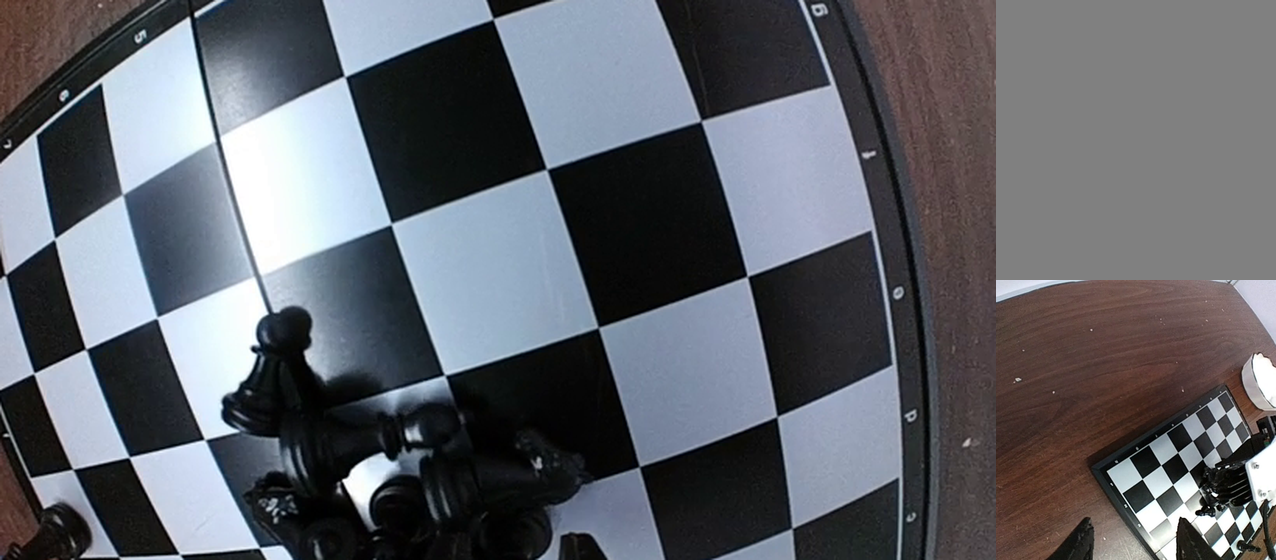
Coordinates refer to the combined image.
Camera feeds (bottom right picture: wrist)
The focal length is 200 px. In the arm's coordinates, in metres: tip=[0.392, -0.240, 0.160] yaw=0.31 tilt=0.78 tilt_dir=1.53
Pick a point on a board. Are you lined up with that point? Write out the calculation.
Board: at (1157, 472)
Going straight down, the gripper lands at: (1096, 502)
Error right in the image ≈ 0.075 m
Error up in the image ≈ 0.040 m
Image right, in the arm's axes = (cos(yaw), sin(yaw)) = (cos(0.31), sin(0.31)) = (0.952, 0.305)
Image up, in the arm's axes = (-sin(yaw), cos(yaw)) = (-0.305, 0.952)
Move = error right × image right + error up × image up = 0.075 × (0.952, 0.305) + 0.040 × (-0.305, 0.952) = (0.059, 0.061) m
New position = tip + move = (0.392, -0.240) + (0.059, 0.061) = (0.451, -0.179) m
Distance to move = √(0.059² + 0.061²) = 0.085 m
Lined up (within 0.02 m)? 0.085 ≥ 0.02, so no
